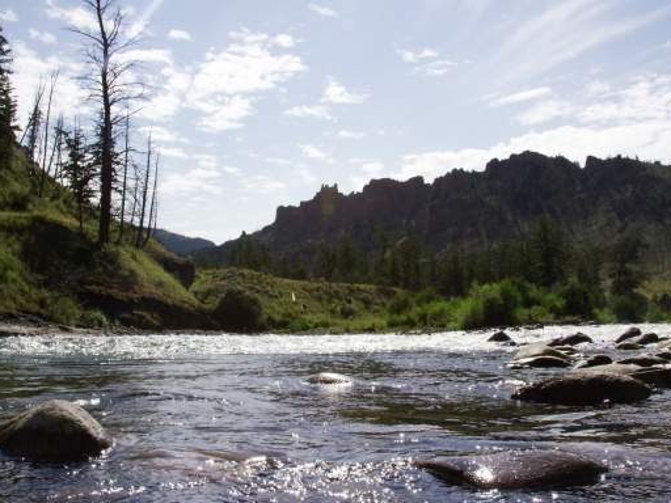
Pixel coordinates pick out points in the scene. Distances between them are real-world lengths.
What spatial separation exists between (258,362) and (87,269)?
20830mm

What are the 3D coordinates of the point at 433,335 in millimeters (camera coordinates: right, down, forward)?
(5647, 4901, 36077)

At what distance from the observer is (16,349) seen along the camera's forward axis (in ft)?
61.5

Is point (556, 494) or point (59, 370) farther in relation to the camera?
point (59, 370)

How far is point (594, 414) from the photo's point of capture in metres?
8.72

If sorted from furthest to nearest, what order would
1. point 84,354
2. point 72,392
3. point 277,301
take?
point 277,301 → point 84,354 → point 72,392

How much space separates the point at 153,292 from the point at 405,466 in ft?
108

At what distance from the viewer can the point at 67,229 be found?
36.7m

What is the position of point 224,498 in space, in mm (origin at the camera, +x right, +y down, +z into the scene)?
(-859, 1913, 4775)

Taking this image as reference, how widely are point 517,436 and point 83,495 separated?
465cm

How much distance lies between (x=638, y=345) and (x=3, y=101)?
48765 millimetres

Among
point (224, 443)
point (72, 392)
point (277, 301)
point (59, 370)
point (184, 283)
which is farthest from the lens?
point (277, 301)

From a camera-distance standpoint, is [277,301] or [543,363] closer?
[543,363]

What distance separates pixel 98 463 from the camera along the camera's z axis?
573 cm

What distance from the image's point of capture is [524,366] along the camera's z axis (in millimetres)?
15763

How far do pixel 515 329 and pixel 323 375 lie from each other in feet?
91.6

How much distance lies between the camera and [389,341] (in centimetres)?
3250

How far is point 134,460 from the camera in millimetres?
5847

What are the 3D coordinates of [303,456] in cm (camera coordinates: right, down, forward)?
(-32, 204, 615)

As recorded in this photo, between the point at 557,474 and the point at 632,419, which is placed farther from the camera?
the point at 632,419

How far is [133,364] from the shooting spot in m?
15.6

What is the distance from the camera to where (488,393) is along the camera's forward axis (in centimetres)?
1086

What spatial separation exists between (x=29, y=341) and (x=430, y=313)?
32463mm
